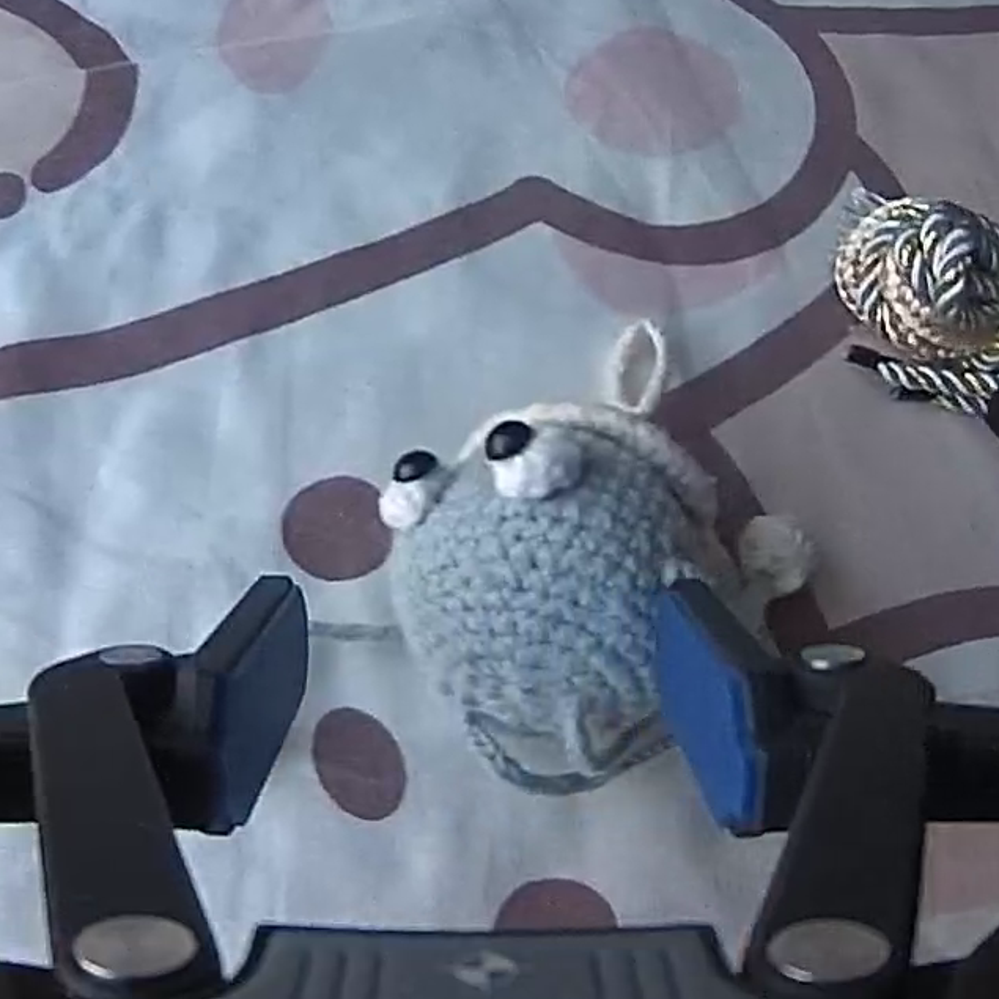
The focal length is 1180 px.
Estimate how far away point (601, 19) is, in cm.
29.6
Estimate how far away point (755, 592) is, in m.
0.216
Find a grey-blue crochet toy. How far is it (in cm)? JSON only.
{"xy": [532, 559], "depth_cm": 15.8}
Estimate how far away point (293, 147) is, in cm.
25.6
